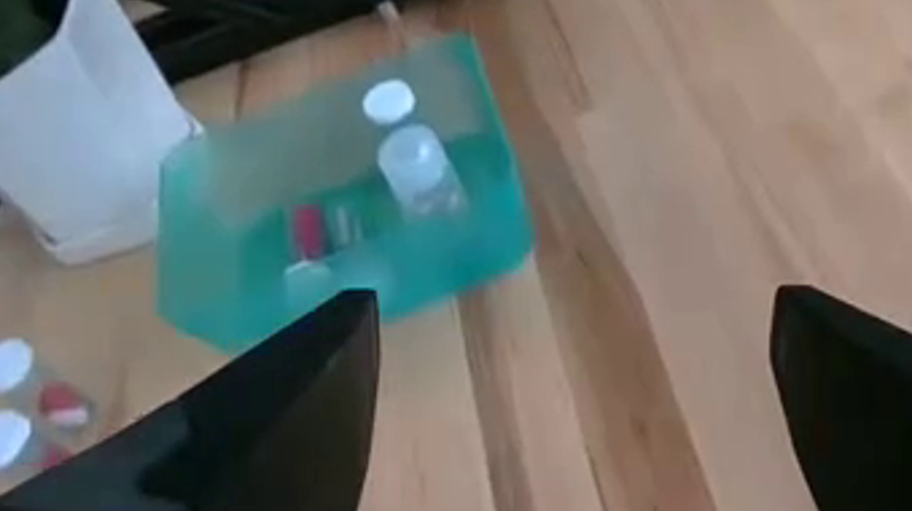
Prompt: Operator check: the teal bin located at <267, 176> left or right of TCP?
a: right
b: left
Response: b: left

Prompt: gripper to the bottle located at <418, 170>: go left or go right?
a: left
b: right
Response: a: left

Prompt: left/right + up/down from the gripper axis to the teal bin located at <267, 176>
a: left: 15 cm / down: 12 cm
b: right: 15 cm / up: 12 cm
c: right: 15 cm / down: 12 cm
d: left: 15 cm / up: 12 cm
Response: a: left: 15 cm / down: 12 cm

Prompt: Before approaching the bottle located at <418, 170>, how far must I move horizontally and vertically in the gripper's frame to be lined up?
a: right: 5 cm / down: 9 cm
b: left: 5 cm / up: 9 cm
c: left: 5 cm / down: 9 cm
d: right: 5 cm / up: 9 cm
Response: c: left: 5 cm / down: 9 cm

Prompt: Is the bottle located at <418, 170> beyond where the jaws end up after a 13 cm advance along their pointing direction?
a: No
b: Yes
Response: b: Yes

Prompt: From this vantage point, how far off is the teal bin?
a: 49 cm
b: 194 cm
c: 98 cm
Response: a: 49 cm

